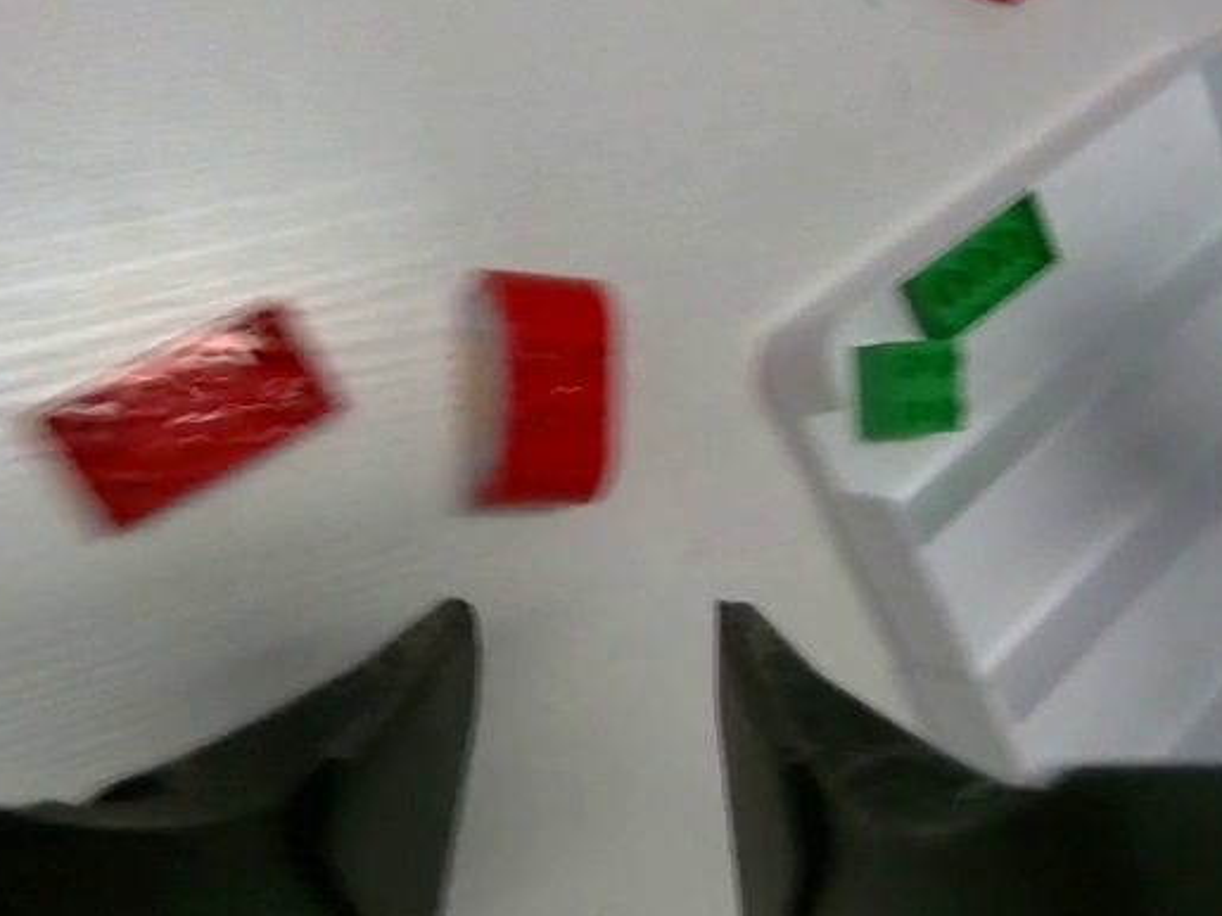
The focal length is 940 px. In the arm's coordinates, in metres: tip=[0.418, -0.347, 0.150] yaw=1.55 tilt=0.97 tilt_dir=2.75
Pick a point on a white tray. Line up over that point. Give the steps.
White tray: pixel (1149, 556)
Where the gripper would land: (402, 572)
Error right in the picture: about 0.316 m
Error up in the picture: about -0.002 m
Picture right, in the arm's axes = (cos(yaw), sin(yaw)) = (cos(1.55), sin(1.55)) = (0.021, 1.000)
Picture up, in the arm's axes = (-sin(yaw), cos(yaw)) = (-1.000, 0.021)
Move = error right * picture right + error up * picture up = 0.316 * (0.021, 1.000) + (-0.002) * (-1.000, 0.021) = (0.009, 0.316) m
Goal = tip + move = (0.418, -0.347) + (0.009, 0.316) = (0.427, -0.031) m
Length of the move = sqrt(0.009^2 + 0.316^2) = 0.316 m
Lined up before moving (within 0.02 m)? 0.316 >= 0.02, so no
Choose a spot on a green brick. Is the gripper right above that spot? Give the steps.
Green brick: pixel (1007, 252)
Where the gripper would land: (402, 572)
Error right in the picture: about 0.212 m
Error up in the picture: about 0.110 m
Picture right, in the arm's axes = (cos(yaw), sin(yaw)) = (cos(1.55), sin(1.55)) = (0.021, 1.000)
Picture up, in the arm's axes = (-sin(yaw), cos(yaw)) = (-1.000, 0.021)
Move = error right * picture right + error up * picture up = 0.212 * (0.021, 1.000) + 0.110 * (-1.000, 0.021) = (-0.106, 0.214) m
Goal = tip + move = (0.418, -0.347) + (-0.106, 0.214) = (0.312, -0.133) m
Length of the move = sqrt((-0.106)^2 + 0.214^2) = 0.239 m
Lined up (within 0.02 m)? 0.239 >= 0.02, so no
